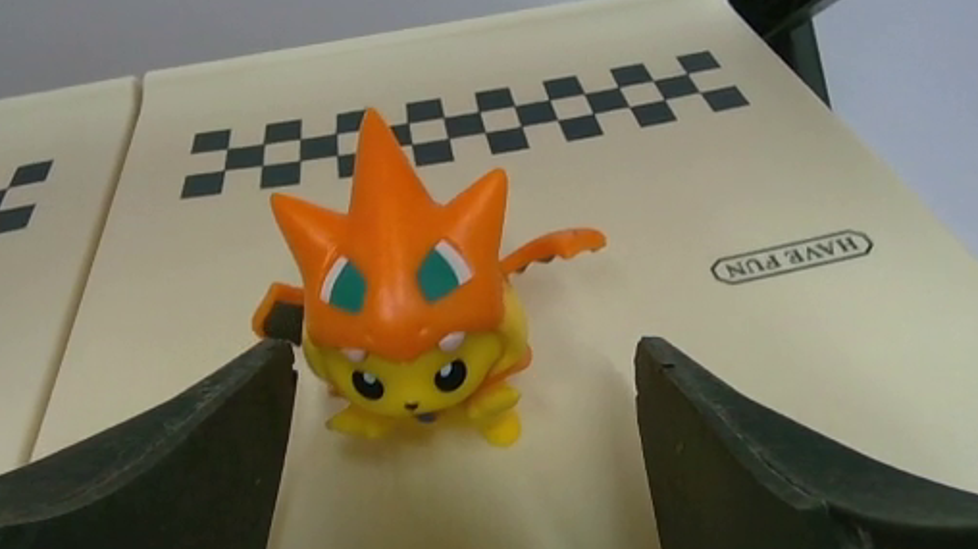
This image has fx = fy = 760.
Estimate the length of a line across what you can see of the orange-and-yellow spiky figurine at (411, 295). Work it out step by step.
Physical size ≈ 4.8 cm
Edge pixels: (285, 239), (529, 348)
Size in the image = sqrt((529 - 285)^2 + (348 - 239)^2) = 267 px
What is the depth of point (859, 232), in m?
0.20
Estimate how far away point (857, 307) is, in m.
0.18
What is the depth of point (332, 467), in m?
0.16
